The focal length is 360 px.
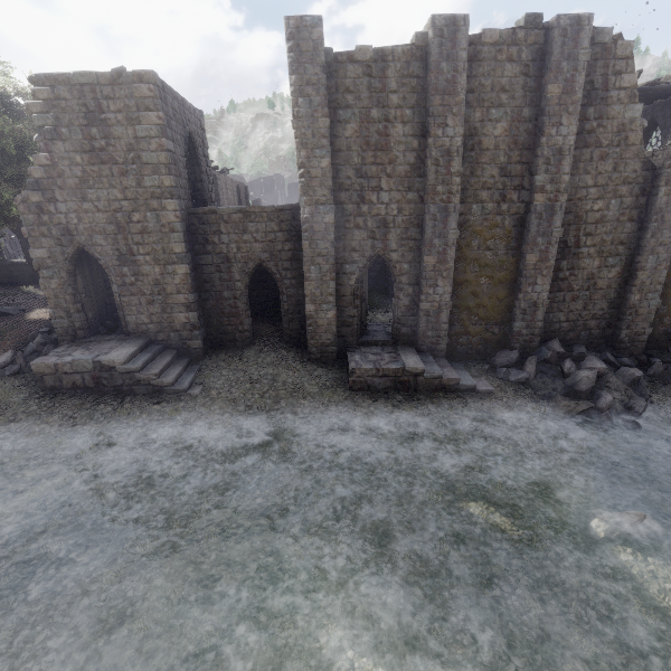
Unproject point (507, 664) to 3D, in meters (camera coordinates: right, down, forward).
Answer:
(3.26, 6.25, 6.71)

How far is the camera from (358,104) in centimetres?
1337

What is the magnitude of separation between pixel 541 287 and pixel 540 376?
3809 mm

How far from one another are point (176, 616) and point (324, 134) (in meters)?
14.8

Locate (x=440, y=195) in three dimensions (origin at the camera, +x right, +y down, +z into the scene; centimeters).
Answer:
(411, -549, 1408)

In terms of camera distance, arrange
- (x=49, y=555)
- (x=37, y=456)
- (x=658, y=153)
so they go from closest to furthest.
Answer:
(x=49, y=555)
(x=37, y=456)
(x=658, y=153)

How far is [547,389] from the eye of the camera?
48.9 ft

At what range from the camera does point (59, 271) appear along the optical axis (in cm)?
1464

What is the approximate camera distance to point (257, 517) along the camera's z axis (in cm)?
968

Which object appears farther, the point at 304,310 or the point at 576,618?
the point at 304,310

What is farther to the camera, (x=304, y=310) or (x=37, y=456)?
(x=304, y=310)

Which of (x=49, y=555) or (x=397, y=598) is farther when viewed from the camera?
(x=49, y=555)

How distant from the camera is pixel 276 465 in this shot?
37.5ft

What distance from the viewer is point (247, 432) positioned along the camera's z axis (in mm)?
12641

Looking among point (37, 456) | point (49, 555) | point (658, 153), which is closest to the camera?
point (49, 555)

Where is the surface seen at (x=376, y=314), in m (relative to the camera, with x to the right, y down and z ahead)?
(2.35, -1.17, 20.50)

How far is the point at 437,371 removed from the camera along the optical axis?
14486 mm

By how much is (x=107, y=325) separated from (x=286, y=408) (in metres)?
9.38

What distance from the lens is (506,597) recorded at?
7.85 m

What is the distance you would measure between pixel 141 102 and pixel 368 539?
1604 cm

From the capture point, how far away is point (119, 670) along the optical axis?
21.5ft

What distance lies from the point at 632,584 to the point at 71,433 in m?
16.5

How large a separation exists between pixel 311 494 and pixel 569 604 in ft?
21.4
